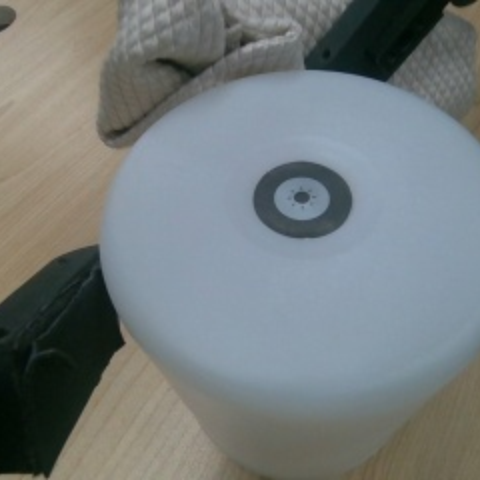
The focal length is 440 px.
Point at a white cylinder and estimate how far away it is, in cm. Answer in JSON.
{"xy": [313, 301], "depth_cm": 6.4}
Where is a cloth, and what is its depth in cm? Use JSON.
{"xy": [191, 45], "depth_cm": 10.0}
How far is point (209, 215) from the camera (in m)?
0.074
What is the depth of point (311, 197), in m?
0.075
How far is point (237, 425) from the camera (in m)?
0.073
